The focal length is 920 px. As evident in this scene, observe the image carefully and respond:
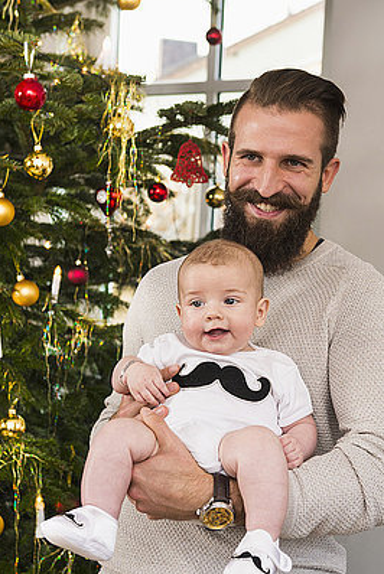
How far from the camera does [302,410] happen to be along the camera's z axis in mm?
1354

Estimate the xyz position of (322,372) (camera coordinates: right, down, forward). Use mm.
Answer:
(201, 132, 1404)

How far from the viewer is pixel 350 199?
329 cm

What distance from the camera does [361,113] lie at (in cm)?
327

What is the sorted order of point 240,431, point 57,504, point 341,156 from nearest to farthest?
point 240,431
point 57,504
point 341,156

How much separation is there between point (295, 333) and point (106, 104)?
0.97m

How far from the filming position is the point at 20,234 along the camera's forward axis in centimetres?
219

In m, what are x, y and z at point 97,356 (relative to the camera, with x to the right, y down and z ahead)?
(-0.26, 0.19, 2.49)

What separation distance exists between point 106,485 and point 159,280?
0.45 meters

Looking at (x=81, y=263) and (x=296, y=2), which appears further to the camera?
(x=296, y=2)

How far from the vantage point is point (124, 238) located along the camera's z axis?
8.12ft

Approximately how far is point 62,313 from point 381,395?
122 cm

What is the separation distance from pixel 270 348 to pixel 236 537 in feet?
0.98

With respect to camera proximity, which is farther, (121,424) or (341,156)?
(341,156)

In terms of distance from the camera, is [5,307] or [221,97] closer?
[5,307]

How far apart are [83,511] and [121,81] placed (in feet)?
4.22

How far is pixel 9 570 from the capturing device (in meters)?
2.11

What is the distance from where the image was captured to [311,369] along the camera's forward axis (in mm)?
1408

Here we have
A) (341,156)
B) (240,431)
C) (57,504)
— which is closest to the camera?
(240,431)

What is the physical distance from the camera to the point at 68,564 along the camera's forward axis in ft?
6.99

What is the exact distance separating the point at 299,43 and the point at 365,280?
243 cm

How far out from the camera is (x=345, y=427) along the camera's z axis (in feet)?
4.32

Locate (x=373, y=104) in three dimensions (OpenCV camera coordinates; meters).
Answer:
(0.64, -0.65, 3.25)
